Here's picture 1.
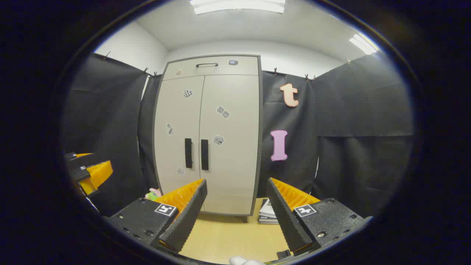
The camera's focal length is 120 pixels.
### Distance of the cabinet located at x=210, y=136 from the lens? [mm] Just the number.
493

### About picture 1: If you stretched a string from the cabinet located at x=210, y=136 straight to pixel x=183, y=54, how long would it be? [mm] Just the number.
1728

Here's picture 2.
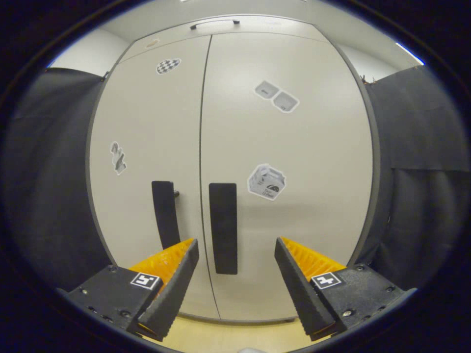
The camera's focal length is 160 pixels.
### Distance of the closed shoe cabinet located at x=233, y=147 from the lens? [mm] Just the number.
196

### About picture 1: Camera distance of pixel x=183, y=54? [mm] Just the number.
1238

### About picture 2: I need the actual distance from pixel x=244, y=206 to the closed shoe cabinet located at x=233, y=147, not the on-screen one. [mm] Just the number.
86

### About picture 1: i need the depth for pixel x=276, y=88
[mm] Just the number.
1057

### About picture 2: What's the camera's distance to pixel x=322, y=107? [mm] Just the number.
177

